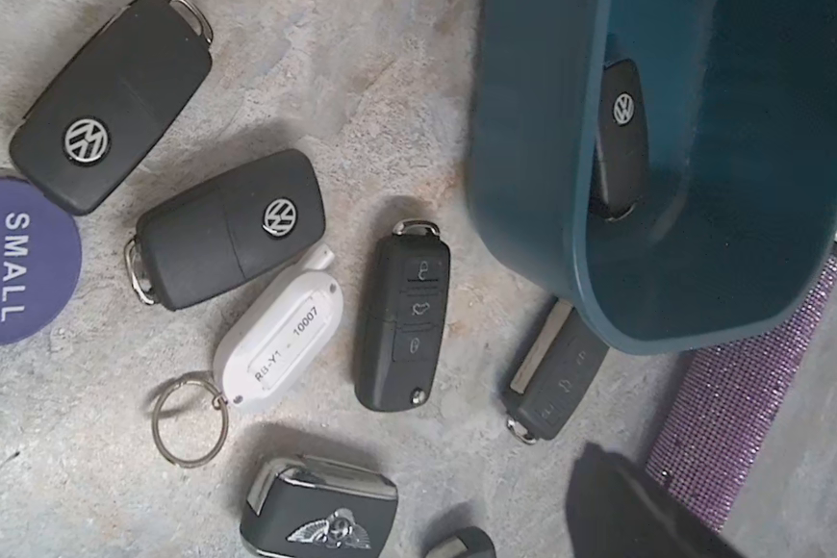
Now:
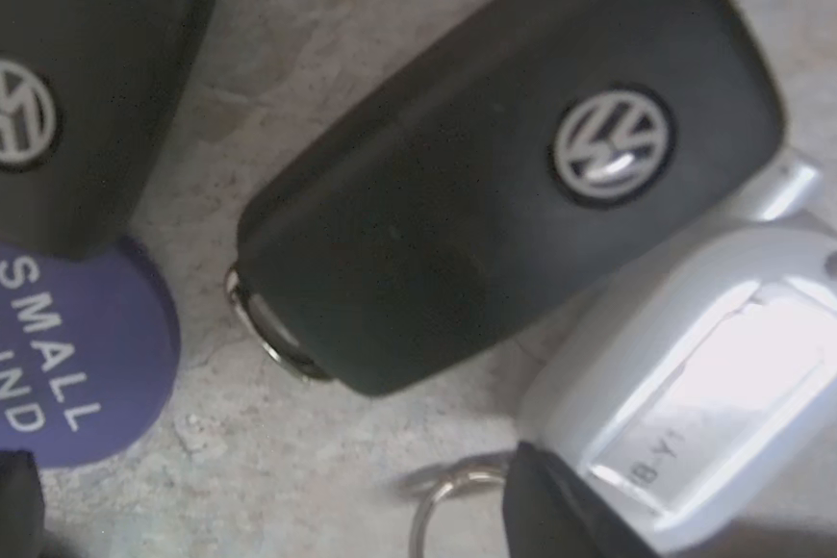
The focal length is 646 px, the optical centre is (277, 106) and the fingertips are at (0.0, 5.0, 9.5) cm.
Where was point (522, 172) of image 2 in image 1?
[254, 220]
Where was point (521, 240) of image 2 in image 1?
[248, 246]
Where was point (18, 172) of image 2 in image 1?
[80, 165]
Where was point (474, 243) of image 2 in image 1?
[236, 242]
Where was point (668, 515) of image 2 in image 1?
[266, 391]
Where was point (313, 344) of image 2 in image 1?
[159, 278]
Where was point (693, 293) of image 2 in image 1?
[291, 293]
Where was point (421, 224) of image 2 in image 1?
[218, 232]
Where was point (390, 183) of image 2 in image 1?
[210, 213]
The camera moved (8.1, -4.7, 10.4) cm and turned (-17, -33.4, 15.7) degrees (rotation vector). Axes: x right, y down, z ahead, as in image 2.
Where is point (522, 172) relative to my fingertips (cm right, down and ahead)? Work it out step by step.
Same point in image 1: (254, 220)
Lens distortion: small
With the camera's turn undone = (254, 220) rotated by (17, 33.4, -15.7) degrees = (677, -31)
Parallax in y = -31 - 172 = -203 px
Pixels from centre = -31 - 106 = -137 px
Depth = (focal length * move down - pixels from centre * move ahead) / parallax = (646 * (-4.7) - (-137) * 10.4) / (-203) = (-3036.2 - (-1424.8)) / (-203) = -1611.4 / (-203) = 7.9 cm
Right of the camera = (x - centre x) * depth / focal length = (522 - 277) * 7.9 / 646 = 3.0 cm
Down from the camera = (y - centre y) * depth / focal length = (172 - 106) * 7.9 / 646 = 0.8 cm
From the fingertips = (right, down, depth) - fingertips = (3.0, 0.8, 7.9) - (0.0, 5.0, 9.5) = (3.0, -4.2, -1.6) cm
Between the fingers? no
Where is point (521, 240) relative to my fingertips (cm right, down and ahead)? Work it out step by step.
Same point in image 1: (248, 246)
Lens distortion: small, but non-square pixels can throw off triangulation
Estimated depth ~ 7.5 cm
Right of the camera = (x - centre x) * depth / focal length = (521 - 277) * 7.5 / 646 = 2.8 cm
Down from the camera = (y - centre y) * depth / focal length = (240 - 106) * 7.5 / 646 = 1.6 cm
From the fingertips = (right, down, depth) - fingertips = (2.8, 1.6, 7.5) - (0.0, 5.0, 9.5) = (2.8, -3.4, -2.0) cm
Between the fingers? no
